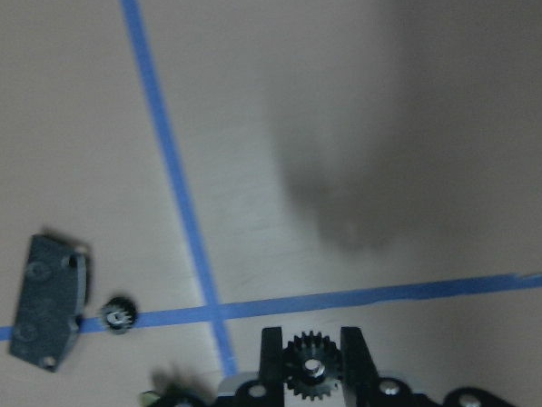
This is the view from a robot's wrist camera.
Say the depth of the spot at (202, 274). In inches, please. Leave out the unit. 10
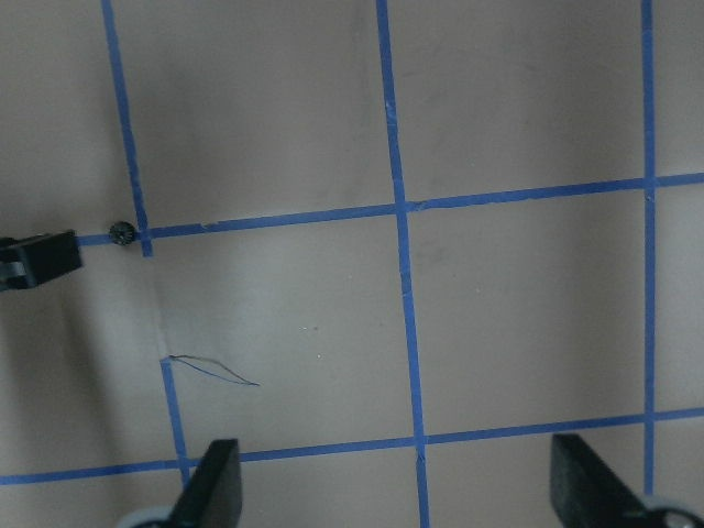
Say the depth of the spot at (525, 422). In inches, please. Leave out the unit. 21
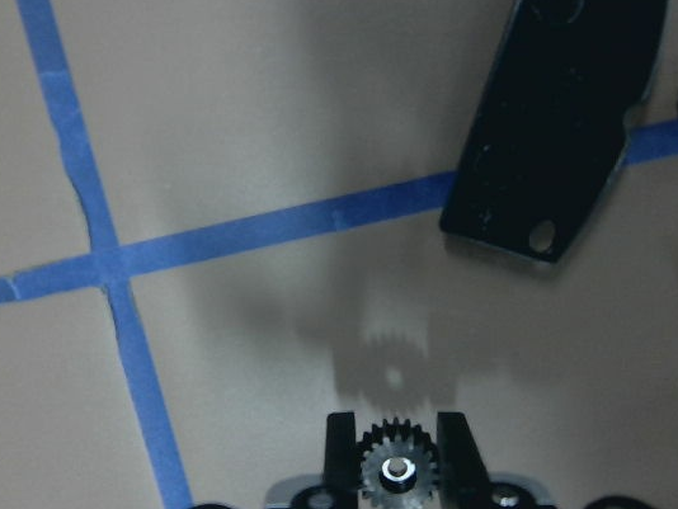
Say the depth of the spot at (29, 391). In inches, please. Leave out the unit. 7
